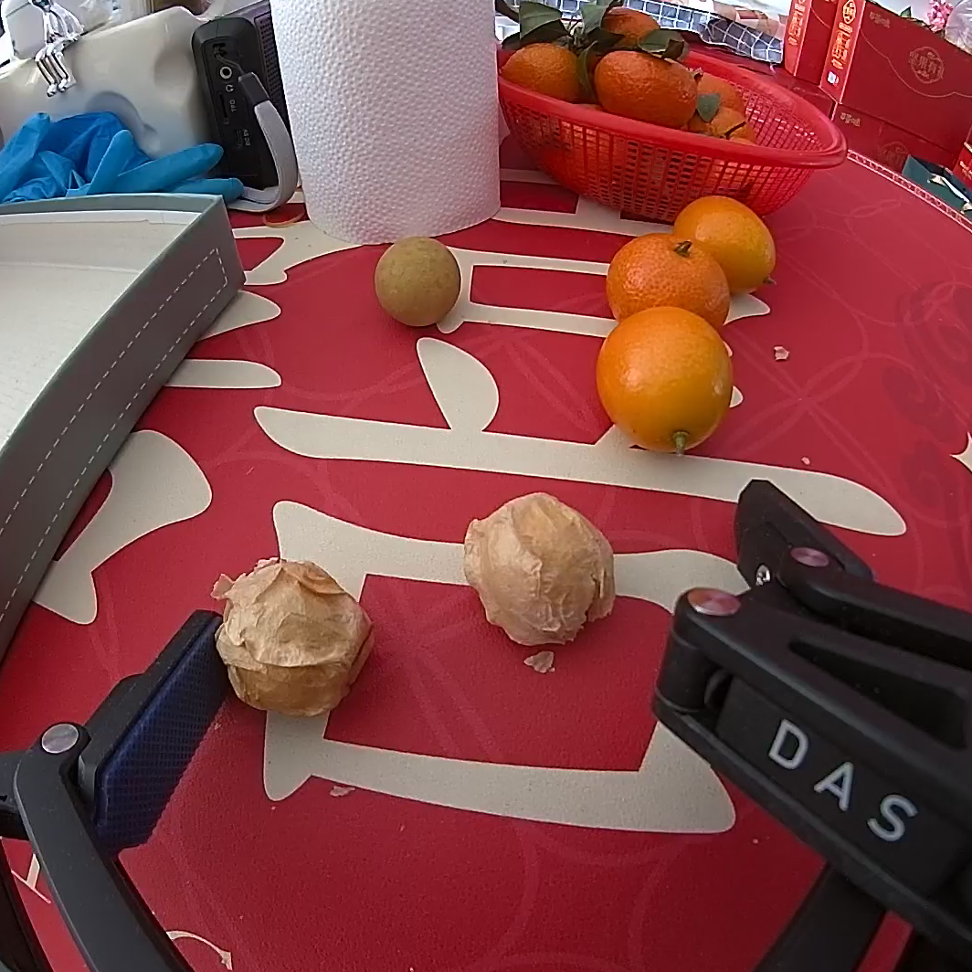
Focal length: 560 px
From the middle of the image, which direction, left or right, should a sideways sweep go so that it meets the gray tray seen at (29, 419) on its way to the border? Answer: left
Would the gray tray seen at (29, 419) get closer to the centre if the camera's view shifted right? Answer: no
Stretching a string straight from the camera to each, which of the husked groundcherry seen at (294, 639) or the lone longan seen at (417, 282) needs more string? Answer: the lone longan
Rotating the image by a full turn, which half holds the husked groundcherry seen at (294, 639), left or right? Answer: left
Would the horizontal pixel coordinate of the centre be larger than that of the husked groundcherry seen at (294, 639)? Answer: yes
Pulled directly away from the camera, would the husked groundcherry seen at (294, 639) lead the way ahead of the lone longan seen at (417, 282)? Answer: no
